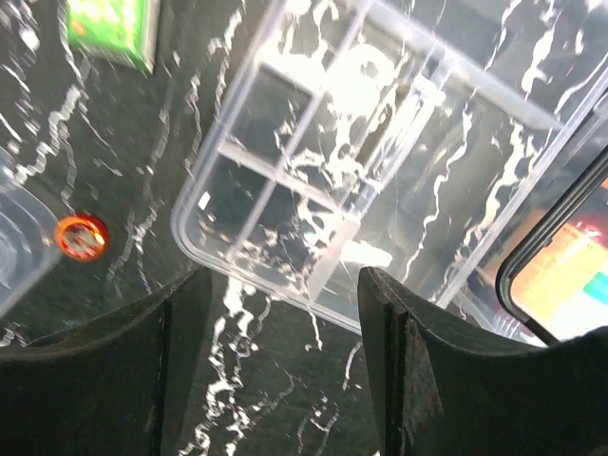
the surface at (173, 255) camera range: 21.9 cm
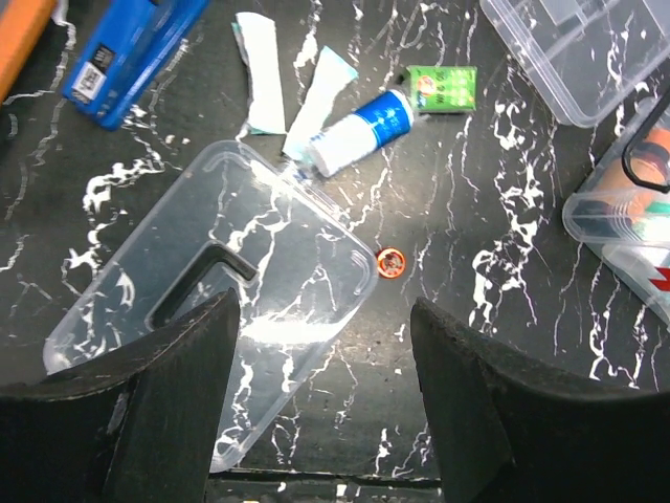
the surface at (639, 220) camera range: 30.7 cm
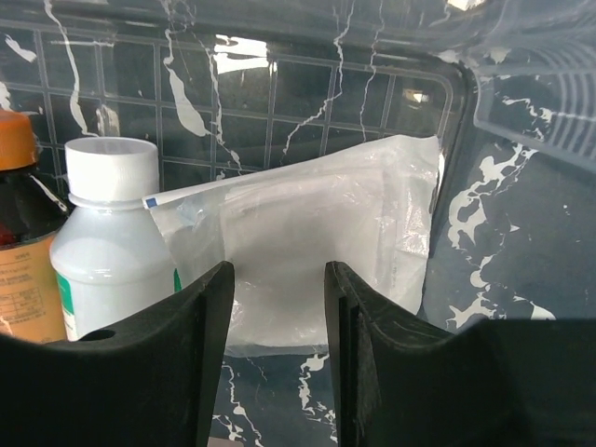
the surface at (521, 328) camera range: 3.4 cm
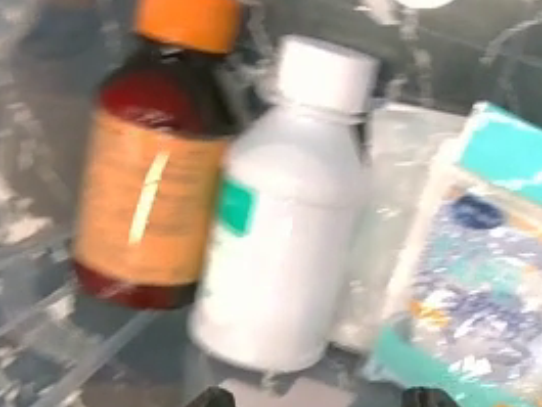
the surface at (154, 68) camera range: 24.8 cm
